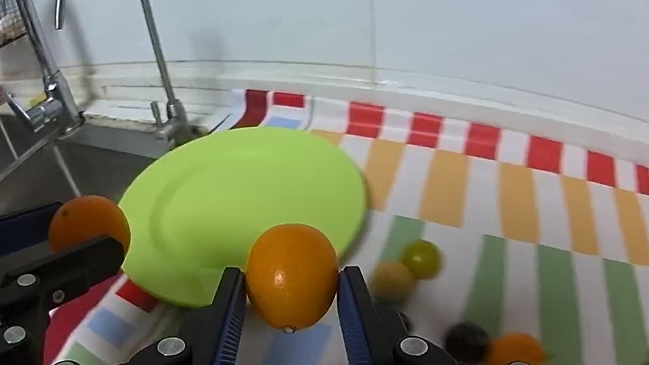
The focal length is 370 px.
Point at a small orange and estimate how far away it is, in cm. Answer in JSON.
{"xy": [290, 262], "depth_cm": 11.0}
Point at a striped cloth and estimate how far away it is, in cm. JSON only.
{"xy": [594, 254], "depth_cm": 22.6}
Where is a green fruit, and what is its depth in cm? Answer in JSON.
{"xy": [419, 257], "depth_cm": 23.6}
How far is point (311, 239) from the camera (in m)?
0.119
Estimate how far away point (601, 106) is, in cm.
28.8
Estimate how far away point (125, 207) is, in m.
0.311
